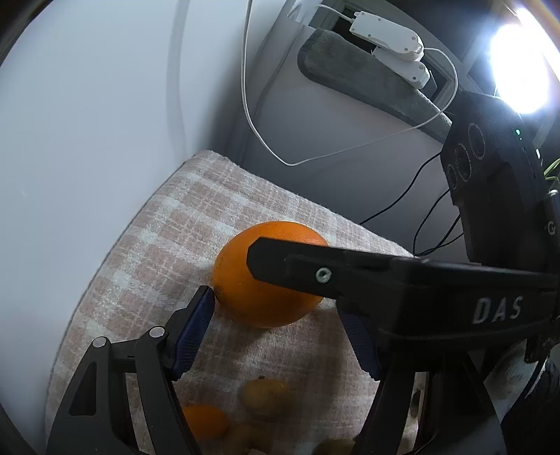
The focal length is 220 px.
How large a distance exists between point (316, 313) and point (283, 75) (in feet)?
1.04

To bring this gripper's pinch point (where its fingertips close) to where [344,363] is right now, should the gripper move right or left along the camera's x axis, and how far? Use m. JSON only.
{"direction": "right", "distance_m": 0.053}

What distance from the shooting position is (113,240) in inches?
4.73

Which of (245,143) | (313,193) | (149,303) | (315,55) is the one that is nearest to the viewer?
(149,303)

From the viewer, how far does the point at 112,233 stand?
0.12m

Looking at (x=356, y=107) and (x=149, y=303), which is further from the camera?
(x=356, y=107)

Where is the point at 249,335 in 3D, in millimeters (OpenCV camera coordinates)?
(-17, 68, 130)

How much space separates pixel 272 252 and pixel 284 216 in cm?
13.0

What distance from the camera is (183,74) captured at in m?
0.11

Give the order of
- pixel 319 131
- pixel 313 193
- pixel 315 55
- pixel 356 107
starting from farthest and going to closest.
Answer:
pixel 313 193, pixel 319 131, pixel 356 107, pixel 315 55

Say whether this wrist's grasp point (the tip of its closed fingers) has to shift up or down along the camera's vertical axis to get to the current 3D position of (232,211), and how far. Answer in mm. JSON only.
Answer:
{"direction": "up", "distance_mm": 53}

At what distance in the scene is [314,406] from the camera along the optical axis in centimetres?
11.0

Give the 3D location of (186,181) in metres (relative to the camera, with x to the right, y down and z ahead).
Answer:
(-0.082, -0.047, 0.182)

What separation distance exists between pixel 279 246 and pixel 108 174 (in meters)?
0.10

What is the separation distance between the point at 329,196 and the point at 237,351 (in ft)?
1.12

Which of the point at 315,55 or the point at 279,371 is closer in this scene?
the point at 279,371

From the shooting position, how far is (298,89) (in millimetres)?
274

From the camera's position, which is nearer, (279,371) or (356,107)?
(279,371)

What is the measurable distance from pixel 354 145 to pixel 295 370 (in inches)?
12.95

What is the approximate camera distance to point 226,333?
0.12 meters

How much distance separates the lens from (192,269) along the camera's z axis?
0.14 m

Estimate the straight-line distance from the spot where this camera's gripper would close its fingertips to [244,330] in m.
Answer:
0.04

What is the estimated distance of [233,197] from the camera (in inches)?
7.76

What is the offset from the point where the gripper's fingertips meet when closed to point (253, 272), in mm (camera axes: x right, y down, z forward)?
(-9, -18, -42)

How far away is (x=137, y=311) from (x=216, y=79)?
0.21 m

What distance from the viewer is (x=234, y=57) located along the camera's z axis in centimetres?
17.0

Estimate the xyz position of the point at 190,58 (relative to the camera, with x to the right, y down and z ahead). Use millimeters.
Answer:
(-61, -123, 105)
